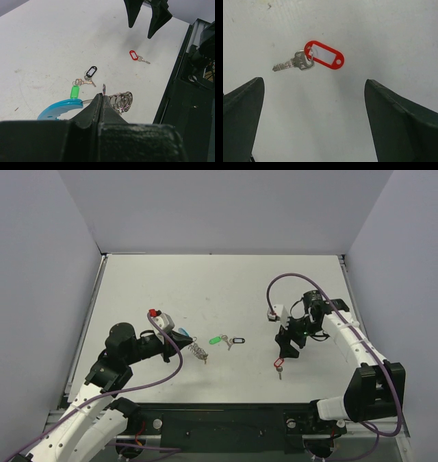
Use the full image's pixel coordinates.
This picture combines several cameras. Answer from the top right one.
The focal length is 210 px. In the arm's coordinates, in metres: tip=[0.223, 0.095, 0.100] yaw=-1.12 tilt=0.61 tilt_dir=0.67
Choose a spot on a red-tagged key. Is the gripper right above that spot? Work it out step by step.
Red-tagged key: pixel (324, 55)
Going straight down, the gripper lands at: (328, 48)
Offset right in the picture ≈ -0.006 m
Offset up in the picture ≈ -0.008 m
Picture right, in the arm's axes = (cos(yaw), sin(yaw)) = (cos(-1.12), sin(-1.12)) = (0.436, -0.900)
Picture up, in the arm's axes = (-sin(yaw), cos(yaw)) = (0.900, 0.436)
Move = offset right * picture right + offset up * picture up = -0.006 * (0.436, -0.900) + (-0.008) * (0.900, 0.436) = (-0.010, 0.002) m
Goal = tip + move = (0.223, 0.095) + (-0.010, 0.002) = (0.213, 0.097) m
Length of the move = sqrt((-0.010)^2 + 0.002^2) = 0.010 m
Lined up (within 0.02 m)? 0.010 < 0.02, so yes
